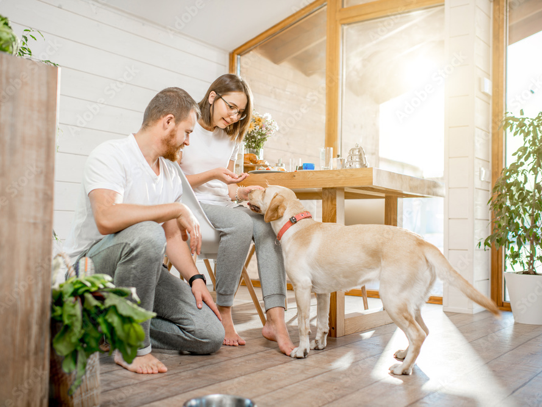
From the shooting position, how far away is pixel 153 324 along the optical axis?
6.37 ft

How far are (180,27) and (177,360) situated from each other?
3.57 metres

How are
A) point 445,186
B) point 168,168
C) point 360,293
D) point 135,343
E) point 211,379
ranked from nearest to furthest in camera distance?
point 135,343 → point 211,379 → point 168,168 → point 445,186 → point 360,293

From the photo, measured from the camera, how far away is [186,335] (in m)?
1.87

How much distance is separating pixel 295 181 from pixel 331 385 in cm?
111

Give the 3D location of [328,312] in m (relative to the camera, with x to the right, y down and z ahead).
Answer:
(0.28, 0.53, 2.18)

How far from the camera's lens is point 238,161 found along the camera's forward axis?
281cm

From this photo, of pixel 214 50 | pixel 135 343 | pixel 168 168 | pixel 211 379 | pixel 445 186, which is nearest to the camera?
pixel 135 343

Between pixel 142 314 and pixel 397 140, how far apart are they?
343cm

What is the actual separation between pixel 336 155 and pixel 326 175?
77.8 inches

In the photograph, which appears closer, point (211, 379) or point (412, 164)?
point (211, 379)

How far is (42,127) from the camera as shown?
1.04 metres

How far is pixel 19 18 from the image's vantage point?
3.35m

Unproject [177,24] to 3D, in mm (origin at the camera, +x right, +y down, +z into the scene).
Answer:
(-917, -1749, 4373)

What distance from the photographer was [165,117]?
70.8 inches

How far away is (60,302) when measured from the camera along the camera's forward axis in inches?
43.9

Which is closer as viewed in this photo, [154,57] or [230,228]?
[230,228]

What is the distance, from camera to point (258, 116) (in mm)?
3282

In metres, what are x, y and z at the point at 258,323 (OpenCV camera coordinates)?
(-0.08, 0.72, 2.72)

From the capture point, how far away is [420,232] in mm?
3927

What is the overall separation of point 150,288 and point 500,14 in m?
3.52

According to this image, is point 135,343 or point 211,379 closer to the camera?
point 135,343

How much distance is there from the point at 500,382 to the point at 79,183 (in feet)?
10.6
